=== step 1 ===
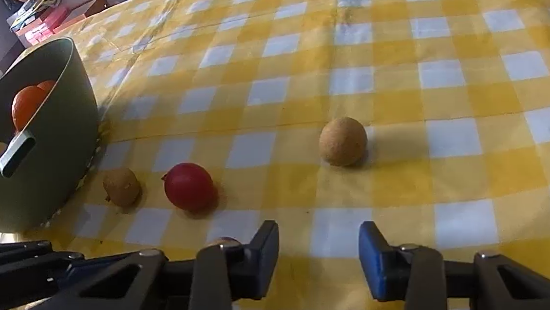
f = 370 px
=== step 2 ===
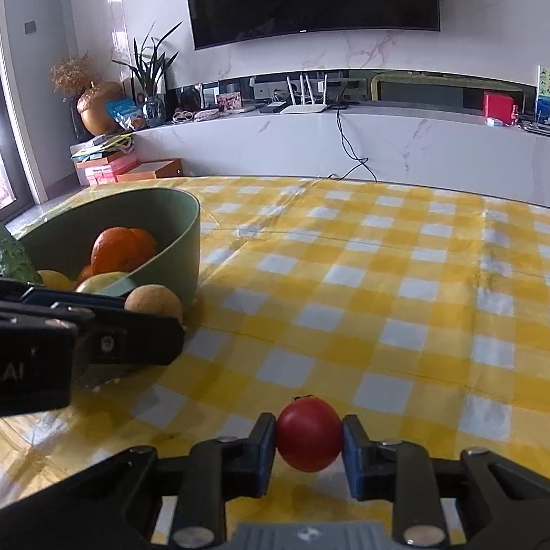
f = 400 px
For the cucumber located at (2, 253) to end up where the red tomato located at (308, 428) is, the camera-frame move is 22.2 cm right, 8.9 cm down and 8.4 cm back.
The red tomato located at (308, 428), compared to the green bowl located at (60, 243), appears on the right side in the image.
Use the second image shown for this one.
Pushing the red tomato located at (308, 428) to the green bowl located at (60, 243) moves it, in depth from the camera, farther
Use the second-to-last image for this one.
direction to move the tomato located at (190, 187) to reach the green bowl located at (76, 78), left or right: left
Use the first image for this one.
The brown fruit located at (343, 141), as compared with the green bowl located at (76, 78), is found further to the right in the image.
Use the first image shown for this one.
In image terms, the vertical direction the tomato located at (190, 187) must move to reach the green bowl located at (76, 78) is up.
